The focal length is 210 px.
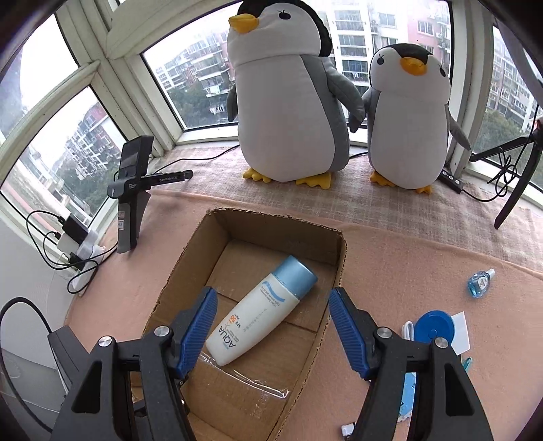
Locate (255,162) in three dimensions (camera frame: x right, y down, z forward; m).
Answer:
(-0.027, -0.116, 0.317)

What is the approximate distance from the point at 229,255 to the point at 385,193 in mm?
244

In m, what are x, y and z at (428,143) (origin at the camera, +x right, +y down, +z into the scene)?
(0.195, -0.116, 0.190)

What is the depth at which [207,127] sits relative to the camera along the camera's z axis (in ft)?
1.568

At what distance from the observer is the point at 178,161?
47.3cm

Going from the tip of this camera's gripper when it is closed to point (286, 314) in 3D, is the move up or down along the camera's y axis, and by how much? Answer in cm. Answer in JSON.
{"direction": "down", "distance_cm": 4.2}

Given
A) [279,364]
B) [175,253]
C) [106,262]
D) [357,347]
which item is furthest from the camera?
[106,262]

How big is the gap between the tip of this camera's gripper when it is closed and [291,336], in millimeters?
106

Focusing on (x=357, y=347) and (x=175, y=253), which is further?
(x=175, y=253)

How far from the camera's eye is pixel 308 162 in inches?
11.21

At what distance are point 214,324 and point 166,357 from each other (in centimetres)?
18.4

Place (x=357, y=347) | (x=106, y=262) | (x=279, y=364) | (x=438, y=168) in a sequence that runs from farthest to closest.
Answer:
(x=106, y=262), (x=438, y=168), (x=279, y=364), (x=357, y=347)

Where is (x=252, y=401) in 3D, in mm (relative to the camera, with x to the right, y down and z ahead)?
(-21, 177, 171)

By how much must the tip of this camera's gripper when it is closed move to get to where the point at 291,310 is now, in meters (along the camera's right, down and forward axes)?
(0.017, 0.037, 0.068)

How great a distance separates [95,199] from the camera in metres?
0.412

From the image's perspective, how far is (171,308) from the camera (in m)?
0.216

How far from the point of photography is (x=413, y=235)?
23.2 cm

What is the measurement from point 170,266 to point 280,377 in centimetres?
22.9

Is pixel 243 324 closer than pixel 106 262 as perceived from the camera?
Yes

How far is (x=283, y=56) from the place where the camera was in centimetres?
17.5

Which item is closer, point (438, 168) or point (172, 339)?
point (172, 339)

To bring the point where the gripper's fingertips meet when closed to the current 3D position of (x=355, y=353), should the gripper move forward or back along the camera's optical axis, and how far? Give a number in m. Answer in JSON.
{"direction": "back", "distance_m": 0.061}

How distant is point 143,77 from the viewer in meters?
0.334

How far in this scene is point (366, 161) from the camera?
319 mm

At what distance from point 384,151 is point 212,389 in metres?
0.368

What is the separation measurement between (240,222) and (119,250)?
262 mm

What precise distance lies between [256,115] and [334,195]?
160 millimetres
